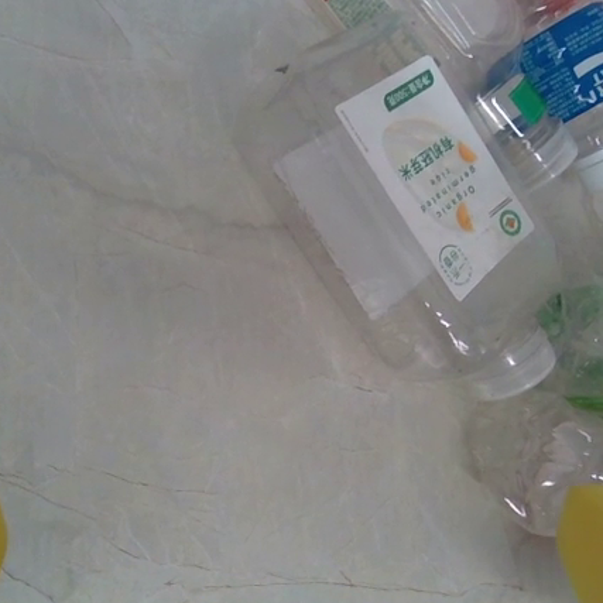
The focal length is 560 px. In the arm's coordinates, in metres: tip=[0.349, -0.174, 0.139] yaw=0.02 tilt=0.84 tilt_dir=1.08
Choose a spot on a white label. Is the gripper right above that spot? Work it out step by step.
White label: at (425, 206)
Going straight down, the gripper lands at: (119, 482)
Offset right in the picture ≈ 0.097 m
Offset up in the picture ≈ 0.101 m
Picture right, in the arm's axes = (cos(yaw), sin(yaw)) = (cos(0.02), sin(0.02)) = (1.000, 0.020)
Picture up, in the arm's axes = (-sin(yaw), cos(yaw)) = (-0.020, 1.000)
Move = offset right × picture right + offset up × picture up = 0.097 × (1.000, 0.020) + 0.101 × (-0.020, 1.000) = (0.095, 0.103) m
Goal = tip + move = (0.349, -0.174) + (0.095, 0.103) = (0.444, -0.071) m
Distance to move = √(0.095² + 0.103²) = 0.140 m
Lined up (within 0.02 m)? 0.140 ≥ 0.02, so no
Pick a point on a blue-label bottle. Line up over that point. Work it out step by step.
Blue-label bottle: at (574, 58)
Going straight down, the gripper lands at: (119, 482)
Offset right in the picture ≈ 0.192 m
Offset up in the picture ≈ 0.194 m
Picture right, in the arm's axes = (cos(yaw), sin(yaw)) = (cos(0.02), sin(0.02)) = (1.000, 0.020)
Picture up, in the arm's axes = (-sin(yaw), cos(yaw)) = (-0.020, 1.000)
Move = offset right × picture right + offset up × picture up = 0.192 × (1.000, 0.020) + 0.194 × (-0.020, 1.000) = (0.188, 0.198) m
Goal = tip + move = (0.349, -0.174) + (0.188, 0.198) = (0.537, 0.024) m
Distance to move = √(0.188² + 0.198²) = 0.273 m
Lined up to begin with (within 0.02 m)? 0.273 ≥ 0.02, so no
